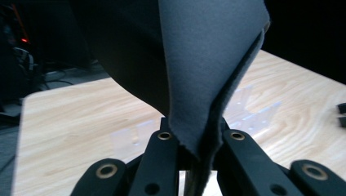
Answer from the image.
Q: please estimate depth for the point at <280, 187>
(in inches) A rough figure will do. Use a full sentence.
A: The point at <280, 187> lies at roughly 2 inches from the camera.
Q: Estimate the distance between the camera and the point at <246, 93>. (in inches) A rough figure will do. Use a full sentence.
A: Along the camera's viewing axis, the point at <246, 93> is 18 inches out.
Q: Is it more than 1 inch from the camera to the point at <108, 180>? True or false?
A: true
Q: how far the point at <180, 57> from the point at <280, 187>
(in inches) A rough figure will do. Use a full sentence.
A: The estimated distance from the point at <280, 187> to the point at <180, 57> is 2 inches.
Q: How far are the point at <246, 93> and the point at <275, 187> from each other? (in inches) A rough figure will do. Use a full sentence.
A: The actual distance between the point at <246, 93> and the point at <275, 187> is close to 18 inches.
